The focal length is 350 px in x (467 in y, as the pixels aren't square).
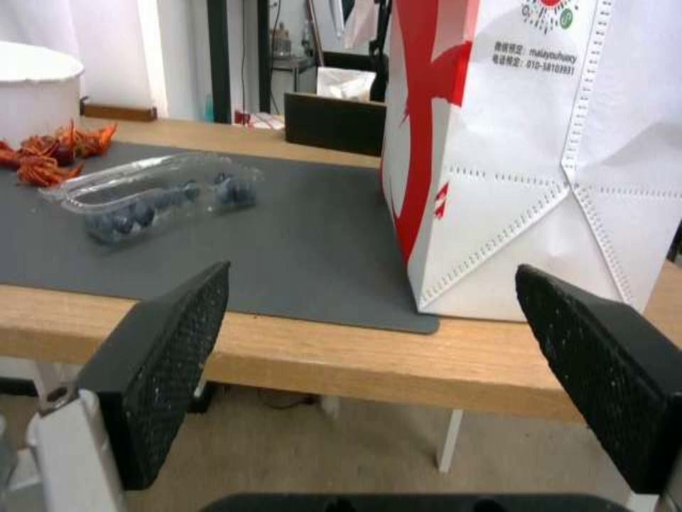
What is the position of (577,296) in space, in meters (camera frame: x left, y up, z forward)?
(-0.063, -0.007, 0.091)

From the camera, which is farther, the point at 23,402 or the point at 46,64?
the point at 23,402

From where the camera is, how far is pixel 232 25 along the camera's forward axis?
1.038m

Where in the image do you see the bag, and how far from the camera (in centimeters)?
(540,177), 25.1 centimeters

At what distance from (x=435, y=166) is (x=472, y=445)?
3.695 ft

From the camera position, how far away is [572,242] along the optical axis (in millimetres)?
267

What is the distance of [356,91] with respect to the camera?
0.727 meters

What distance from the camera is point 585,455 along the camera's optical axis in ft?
3.927

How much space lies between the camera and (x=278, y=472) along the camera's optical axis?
3.448 ft

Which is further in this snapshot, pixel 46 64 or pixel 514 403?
pixel 46 64

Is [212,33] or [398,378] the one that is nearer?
[398,378]

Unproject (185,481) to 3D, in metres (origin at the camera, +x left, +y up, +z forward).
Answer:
(0.454, -0.486, 1.006)

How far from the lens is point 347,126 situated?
713 millimetres

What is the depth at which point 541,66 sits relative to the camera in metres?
0.229

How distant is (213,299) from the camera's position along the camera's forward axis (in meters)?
0.109

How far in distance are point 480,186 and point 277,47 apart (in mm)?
1832

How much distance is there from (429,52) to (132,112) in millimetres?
796

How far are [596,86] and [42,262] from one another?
1.541 feet
